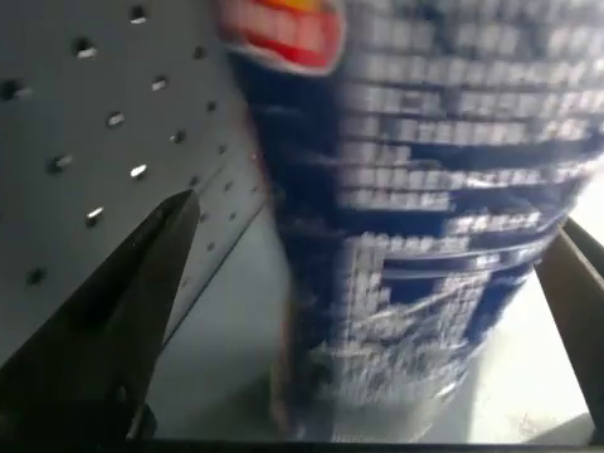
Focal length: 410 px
**Where along the depth axis is the surface at column 29, row 258, counting from the camera?
a. 251 millimetres
b. 1085 millimetres
c. 521 millimetres
d. 120 millimetres**
d

**Does the surface at column 258, row 272 lie farther from the camera than the surface at column 149, row 191?
a. No
b. Yes**
b

**The surface at column 77, row 140 is how far from the camera?
a. 123 millimetres
b. 228 millimetres**
a

